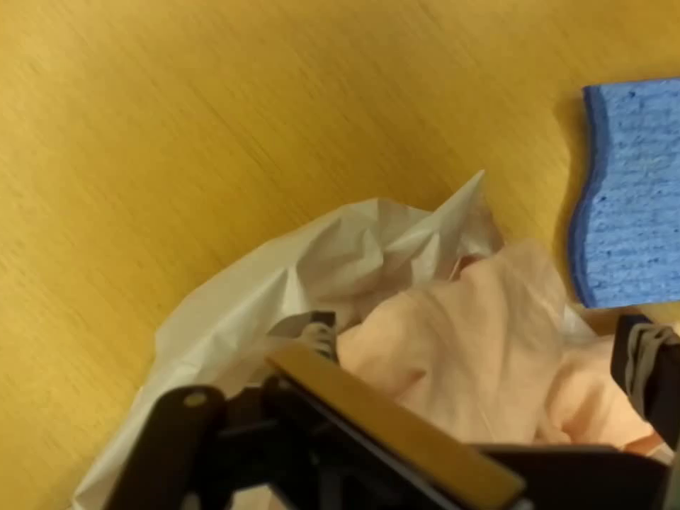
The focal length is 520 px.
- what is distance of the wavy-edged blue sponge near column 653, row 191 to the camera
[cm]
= 24.3
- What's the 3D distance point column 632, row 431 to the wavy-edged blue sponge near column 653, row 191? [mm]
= 116
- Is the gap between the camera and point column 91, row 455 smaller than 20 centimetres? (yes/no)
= no
